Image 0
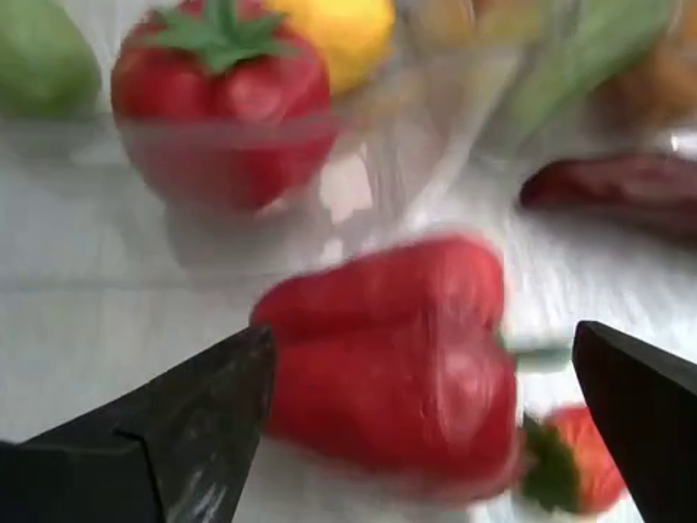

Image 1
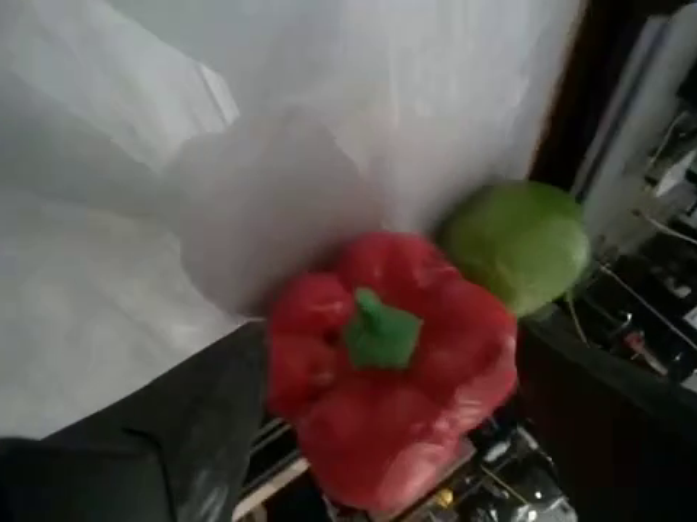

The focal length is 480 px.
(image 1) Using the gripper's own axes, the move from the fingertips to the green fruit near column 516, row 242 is 1.9 in right, 0.2 in up and 2.2 in forward.
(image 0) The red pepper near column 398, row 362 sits 0.3 in from the gripper's fingertips.
